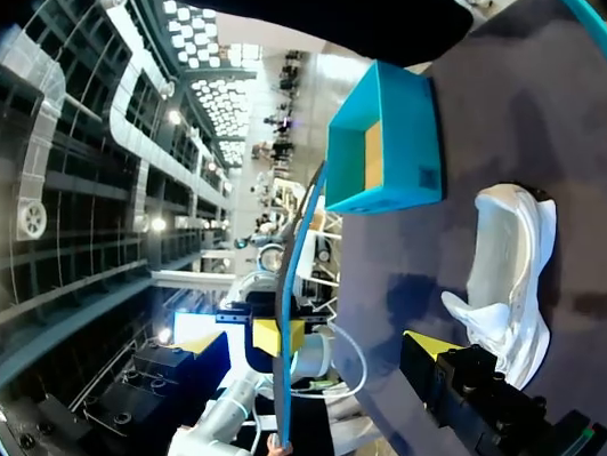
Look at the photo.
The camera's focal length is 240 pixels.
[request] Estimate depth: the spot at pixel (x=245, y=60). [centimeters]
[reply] Close to 560.9 cm.
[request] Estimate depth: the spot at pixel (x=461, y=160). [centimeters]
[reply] Close to 35.8 cm.
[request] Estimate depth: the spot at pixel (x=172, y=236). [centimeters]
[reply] Close to 698.3 cm.
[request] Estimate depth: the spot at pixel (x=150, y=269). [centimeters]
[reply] Close to 590.4 cm.
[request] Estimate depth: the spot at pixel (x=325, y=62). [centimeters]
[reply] Close to 438.0 cm.
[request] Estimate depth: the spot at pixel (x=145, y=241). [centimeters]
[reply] Close to 582.6 cm.
